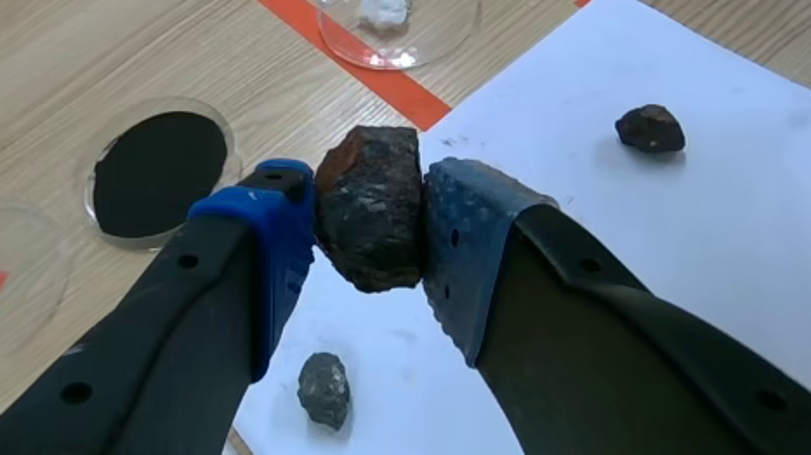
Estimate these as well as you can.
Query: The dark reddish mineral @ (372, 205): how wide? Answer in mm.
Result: 22mm
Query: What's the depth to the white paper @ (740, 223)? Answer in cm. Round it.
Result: 29cm
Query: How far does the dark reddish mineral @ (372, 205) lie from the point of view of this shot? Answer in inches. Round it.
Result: 5in
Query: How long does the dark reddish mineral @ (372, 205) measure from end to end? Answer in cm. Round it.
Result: 4cm
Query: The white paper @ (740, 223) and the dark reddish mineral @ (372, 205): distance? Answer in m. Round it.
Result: 0.23m
